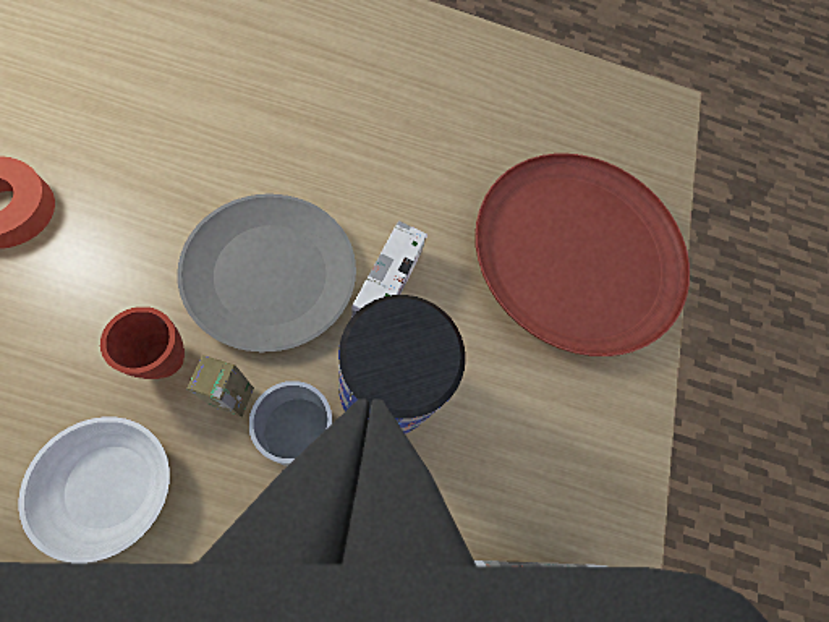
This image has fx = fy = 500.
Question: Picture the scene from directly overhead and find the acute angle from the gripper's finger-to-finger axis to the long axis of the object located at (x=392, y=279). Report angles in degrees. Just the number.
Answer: 66

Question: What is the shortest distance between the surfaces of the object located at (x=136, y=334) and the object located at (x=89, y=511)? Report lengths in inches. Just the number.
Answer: 1.1

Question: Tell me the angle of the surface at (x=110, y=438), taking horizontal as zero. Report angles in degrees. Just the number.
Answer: 38

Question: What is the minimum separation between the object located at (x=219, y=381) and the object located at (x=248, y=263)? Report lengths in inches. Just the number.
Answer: 0.9

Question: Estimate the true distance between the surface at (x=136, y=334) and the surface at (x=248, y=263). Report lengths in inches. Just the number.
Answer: 3.9

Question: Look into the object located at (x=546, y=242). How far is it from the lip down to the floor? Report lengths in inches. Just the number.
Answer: 0.5

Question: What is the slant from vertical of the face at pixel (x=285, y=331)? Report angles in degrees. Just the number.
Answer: 67

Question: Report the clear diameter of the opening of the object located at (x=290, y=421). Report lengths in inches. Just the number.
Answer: 1.8

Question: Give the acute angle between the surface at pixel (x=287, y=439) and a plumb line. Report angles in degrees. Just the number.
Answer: 90

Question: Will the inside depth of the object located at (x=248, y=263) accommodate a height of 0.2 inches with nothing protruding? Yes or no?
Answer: Yes.

